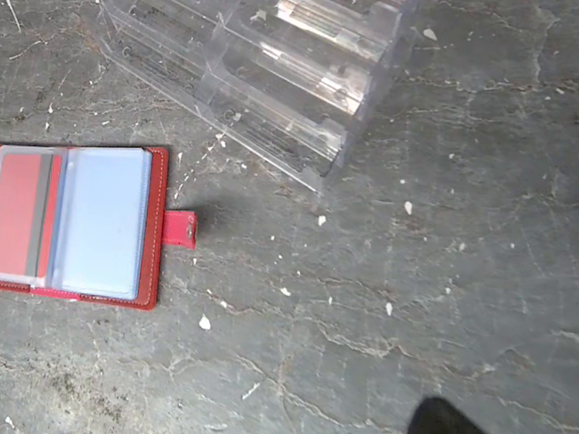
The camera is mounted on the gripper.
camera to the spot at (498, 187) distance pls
339 millimeters
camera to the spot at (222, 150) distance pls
361 millimeters
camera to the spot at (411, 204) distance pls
343 millimeters
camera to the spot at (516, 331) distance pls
331 millimeters
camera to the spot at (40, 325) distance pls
364 millimeters
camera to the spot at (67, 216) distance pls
359 millimeters
